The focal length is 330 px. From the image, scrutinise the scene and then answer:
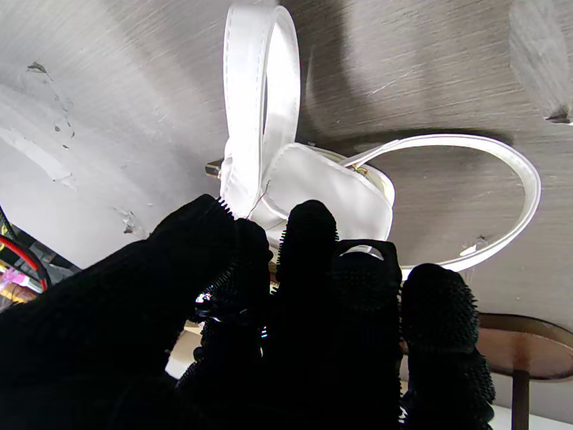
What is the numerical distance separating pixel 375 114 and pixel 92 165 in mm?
343

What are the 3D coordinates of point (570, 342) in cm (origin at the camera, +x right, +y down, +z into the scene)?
(24.1, 10.8, 27.6)

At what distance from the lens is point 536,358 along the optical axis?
1.032 ft

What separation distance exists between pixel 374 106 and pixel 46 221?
0.76 metres

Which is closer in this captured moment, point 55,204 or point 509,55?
point 509,55

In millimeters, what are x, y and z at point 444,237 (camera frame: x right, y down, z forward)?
(120, 18, 251)

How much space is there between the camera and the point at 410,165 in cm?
21.1

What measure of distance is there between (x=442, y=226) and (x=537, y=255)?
0.06 metres

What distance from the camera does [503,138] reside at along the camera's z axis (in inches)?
6.87

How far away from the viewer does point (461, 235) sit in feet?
0.79

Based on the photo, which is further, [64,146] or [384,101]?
[64,146]

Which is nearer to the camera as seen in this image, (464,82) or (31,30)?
(464,82)

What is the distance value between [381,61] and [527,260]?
0.18 metres

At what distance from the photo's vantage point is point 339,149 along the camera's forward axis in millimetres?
223

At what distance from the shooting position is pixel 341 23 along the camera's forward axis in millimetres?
162

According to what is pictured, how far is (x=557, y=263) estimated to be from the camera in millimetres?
227

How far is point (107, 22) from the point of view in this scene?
21.4 cm
